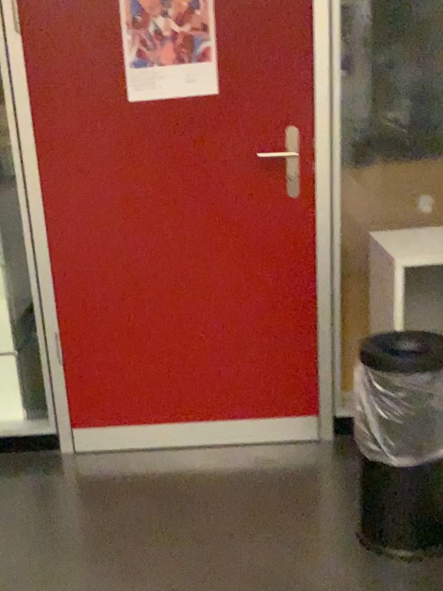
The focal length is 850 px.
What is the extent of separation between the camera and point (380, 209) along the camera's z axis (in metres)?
3.06

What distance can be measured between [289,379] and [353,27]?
122 cm

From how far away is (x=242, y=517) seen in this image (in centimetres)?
265

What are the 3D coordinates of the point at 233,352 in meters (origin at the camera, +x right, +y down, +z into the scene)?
(0.05, 0.21, 3.07)

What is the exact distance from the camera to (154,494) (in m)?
2.83

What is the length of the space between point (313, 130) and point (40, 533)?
158 cm

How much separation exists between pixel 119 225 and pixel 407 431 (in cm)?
123

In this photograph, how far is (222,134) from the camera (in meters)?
2.86

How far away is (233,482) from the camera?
2.89m

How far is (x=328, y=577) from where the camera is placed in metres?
2.31

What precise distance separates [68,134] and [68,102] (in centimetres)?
10

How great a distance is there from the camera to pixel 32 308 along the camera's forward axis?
3095mm

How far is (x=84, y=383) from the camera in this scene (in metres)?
3.09

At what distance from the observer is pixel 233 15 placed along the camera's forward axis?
2766mm

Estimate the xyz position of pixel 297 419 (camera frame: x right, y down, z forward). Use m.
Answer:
(0.28, 0.46, 3.14)

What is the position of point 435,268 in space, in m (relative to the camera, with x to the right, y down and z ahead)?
(0.75, -0.09, 3.04)
